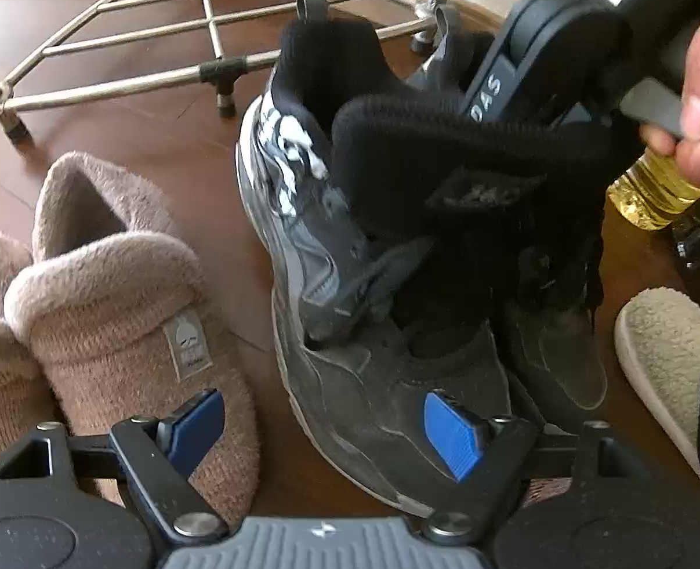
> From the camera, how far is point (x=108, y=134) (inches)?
14.4 in
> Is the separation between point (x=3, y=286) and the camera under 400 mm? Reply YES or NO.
YES
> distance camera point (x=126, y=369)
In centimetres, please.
20.2 cm
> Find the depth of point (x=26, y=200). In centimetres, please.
32.8 cm
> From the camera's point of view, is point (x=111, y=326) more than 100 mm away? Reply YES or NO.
YES
